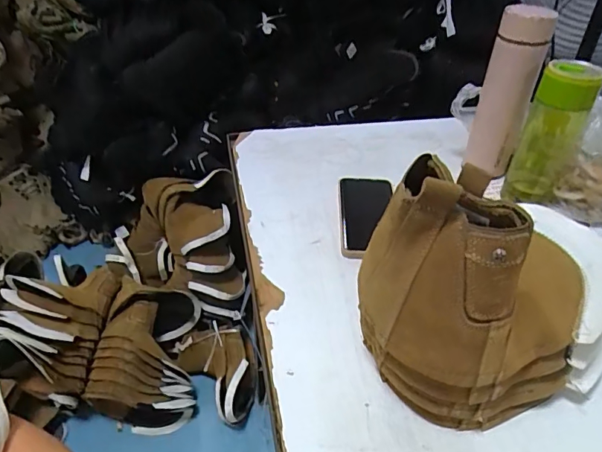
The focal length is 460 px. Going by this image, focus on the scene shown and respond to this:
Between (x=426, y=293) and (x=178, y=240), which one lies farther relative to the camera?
(x=178, y=240)

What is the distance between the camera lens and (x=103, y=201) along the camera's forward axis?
1.658 meters

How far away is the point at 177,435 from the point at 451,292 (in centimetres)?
111.4

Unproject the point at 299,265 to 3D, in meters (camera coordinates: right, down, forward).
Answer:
(-0.002, 0.047, 0.545)

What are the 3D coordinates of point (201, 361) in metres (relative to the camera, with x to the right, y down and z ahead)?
(-0.285, 0.387, 1.294)

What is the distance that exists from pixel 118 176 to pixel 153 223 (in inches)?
11.97

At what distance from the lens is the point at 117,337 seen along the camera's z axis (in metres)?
1.151

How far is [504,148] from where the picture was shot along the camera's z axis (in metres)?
0.661

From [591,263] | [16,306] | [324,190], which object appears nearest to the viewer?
[591,263]

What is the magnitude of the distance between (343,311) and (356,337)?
38 millimetres

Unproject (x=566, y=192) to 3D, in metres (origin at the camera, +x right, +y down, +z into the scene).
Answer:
(0.366, -0.046, 0.637)

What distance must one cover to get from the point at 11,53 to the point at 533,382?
2.150m

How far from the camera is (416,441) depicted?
14.67 inches

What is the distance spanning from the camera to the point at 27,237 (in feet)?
5.737

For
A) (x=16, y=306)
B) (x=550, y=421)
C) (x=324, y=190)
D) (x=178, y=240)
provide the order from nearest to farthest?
(x=550, y=421) < (x=324, y=190) < (x=16, y=306) < (x=178, y=240)

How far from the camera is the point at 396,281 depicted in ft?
1.126

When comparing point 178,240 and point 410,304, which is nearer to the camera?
point 410,304

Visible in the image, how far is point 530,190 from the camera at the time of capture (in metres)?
0.652

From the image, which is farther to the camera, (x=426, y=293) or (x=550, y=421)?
(x=550, y=421)

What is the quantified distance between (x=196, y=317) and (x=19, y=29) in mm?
1356

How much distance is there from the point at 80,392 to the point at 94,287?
0.280 m

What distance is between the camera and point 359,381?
0.415 meters

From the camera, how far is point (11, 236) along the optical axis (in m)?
1.737
